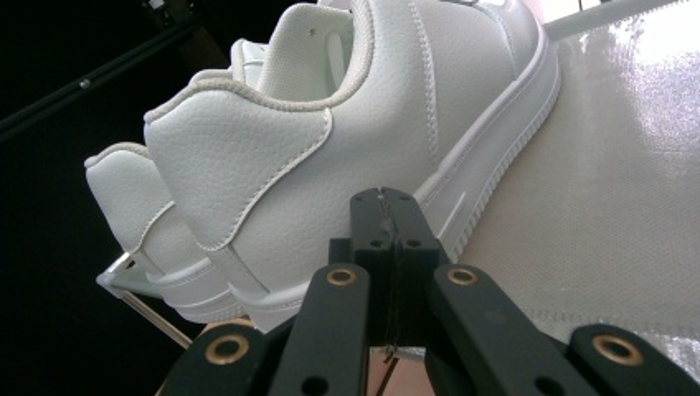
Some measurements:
<question>What is the distance between the camera and the white sneaker at x=347, y=141?
Options: 62 mm | 98 mm</question>
<answer>98 mm</answer>
<question>Work out how far the surface at x=129, y=350 is from the camera's viewpoint.
Options: 467 mm | 724 mm | 301 mm | 1122 mm</question>
<answer>1122 mm</answer>
<question>Is it the surface at x=212, y=193 or the shelf at x=611, y=190 that's farther from the camera?
Options: the surface at x=212, y=193 | the shelf at x=611, y=190</question>
<answer>the shelf at x=611, y=190</answer>
<question>Based on this photo, what's the distance between the shelf at x=611, y=190 and the surface at x=212, y=193?
Options: 268 mm | 149 mm</question>
<answer>149 mm</answer>
